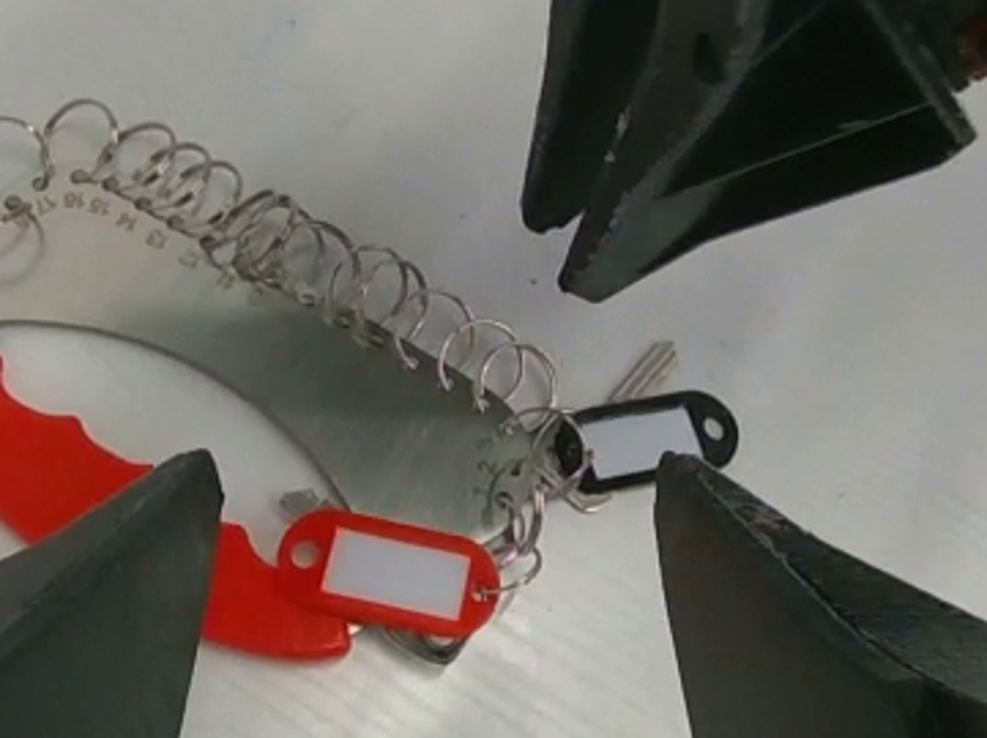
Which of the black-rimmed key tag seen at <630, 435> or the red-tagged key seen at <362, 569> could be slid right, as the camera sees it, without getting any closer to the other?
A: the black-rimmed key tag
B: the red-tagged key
A
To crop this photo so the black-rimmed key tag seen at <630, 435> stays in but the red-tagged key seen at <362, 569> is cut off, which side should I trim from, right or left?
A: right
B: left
B
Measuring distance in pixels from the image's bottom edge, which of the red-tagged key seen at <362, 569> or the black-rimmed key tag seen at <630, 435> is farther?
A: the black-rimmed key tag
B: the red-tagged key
A
